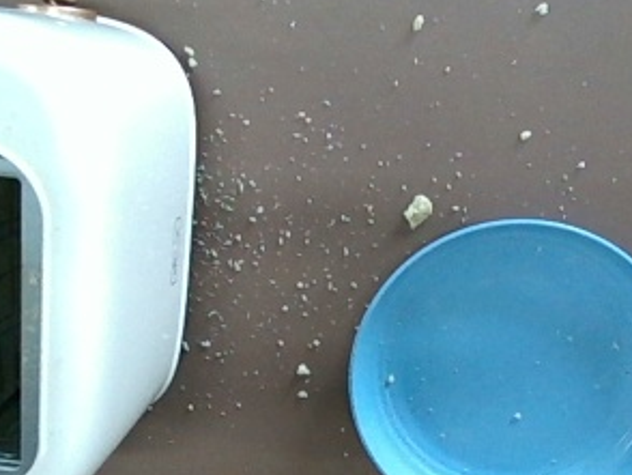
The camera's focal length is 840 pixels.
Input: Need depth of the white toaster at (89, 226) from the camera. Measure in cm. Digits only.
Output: 34.7
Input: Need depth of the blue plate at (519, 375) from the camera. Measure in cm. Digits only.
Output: 49.7
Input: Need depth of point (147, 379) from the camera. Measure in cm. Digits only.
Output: 44.3
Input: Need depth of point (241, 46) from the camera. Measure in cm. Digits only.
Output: 47.9
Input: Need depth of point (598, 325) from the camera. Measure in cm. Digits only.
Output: 48.3
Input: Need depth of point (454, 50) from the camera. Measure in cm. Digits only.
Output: 46.8
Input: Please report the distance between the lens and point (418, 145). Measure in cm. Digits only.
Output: 48.0
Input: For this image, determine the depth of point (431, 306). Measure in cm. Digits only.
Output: 49.1
